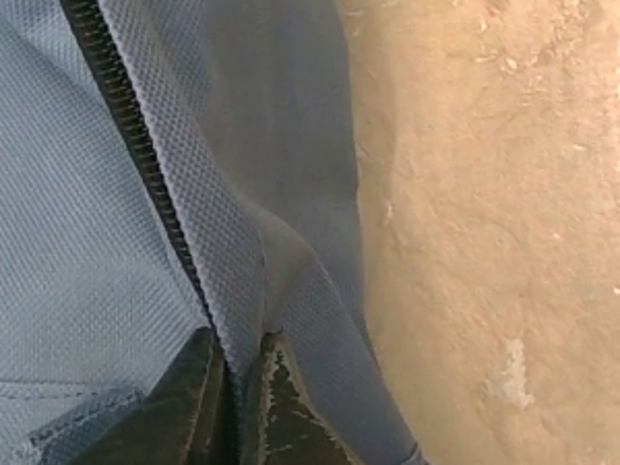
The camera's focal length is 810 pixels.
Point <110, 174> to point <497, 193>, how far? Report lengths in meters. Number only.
0.127
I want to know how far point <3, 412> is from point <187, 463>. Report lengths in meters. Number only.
0.083
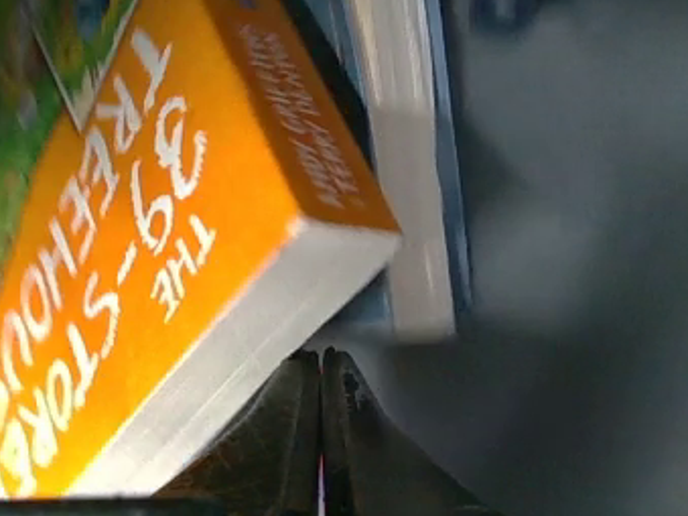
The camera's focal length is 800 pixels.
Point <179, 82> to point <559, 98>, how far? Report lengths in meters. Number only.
0.075
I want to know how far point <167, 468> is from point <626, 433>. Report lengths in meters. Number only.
0.087
